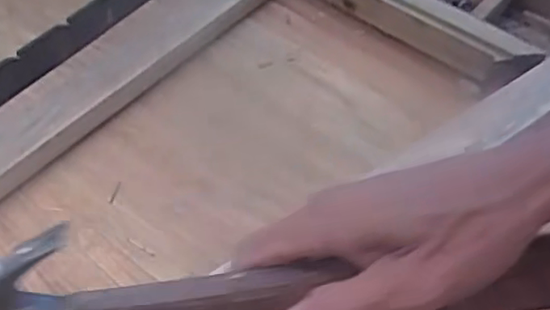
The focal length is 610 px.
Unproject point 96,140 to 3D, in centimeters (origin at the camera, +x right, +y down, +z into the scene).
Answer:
(-17.9, -1.5, 59.5)

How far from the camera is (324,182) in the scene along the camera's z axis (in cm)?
59.7

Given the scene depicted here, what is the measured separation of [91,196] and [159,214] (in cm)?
6.7

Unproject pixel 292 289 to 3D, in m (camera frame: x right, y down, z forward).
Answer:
(0.008, 0.064, 0.293)

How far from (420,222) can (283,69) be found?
0.440 meters

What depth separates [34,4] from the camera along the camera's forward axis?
2.404 ft

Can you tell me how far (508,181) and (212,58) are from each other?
17.35 inches

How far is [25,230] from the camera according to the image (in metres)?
0.528

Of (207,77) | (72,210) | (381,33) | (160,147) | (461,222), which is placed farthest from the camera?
(381,33)

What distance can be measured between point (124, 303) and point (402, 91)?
18.62 inches

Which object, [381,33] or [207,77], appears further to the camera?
[381,33]

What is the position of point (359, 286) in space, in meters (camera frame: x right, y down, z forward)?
(0.037, 0.059, 0.281)

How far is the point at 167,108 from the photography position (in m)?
0.625

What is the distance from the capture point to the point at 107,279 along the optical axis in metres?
0.514

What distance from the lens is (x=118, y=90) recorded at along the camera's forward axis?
1.974 ft

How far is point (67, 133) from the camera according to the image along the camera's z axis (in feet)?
1.849

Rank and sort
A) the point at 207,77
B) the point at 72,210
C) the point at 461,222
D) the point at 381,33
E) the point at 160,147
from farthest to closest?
the point at 381,33
the point at 207,77
the point at 160,147
the point at 72,210
the point at 461,222

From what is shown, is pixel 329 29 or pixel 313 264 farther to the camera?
pixel 329 29

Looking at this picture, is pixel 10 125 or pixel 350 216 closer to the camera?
pixel 350 216

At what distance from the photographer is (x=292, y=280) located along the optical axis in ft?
0.967

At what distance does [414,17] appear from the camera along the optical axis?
0.715 m

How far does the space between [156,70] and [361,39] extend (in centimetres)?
24.6

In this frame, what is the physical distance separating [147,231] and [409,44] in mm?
372
